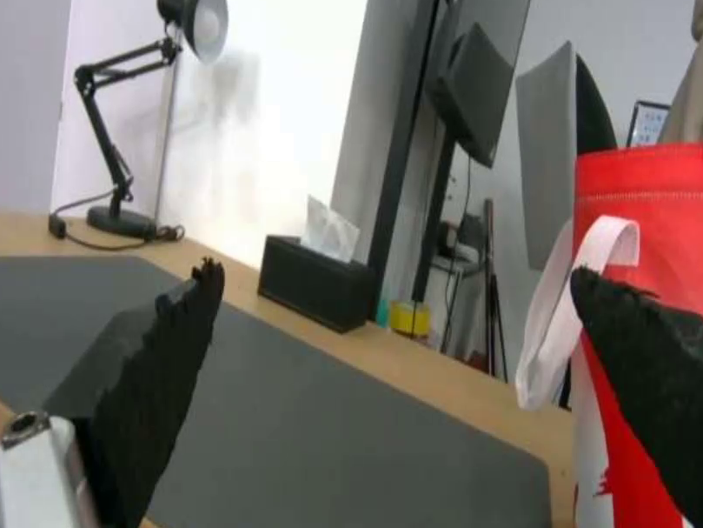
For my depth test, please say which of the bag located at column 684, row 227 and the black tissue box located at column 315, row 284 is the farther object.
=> the black tissue box
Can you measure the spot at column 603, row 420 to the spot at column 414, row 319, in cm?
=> 102.8 centimetres
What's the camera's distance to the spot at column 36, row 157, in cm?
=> 127.9 centimetres
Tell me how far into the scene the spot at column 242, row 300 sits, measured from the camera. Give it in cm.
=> 80.5 centimetres
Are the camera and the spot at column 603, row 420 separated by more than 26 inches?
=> nope
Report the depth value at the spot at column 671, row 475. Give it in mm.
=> 92 millimetres
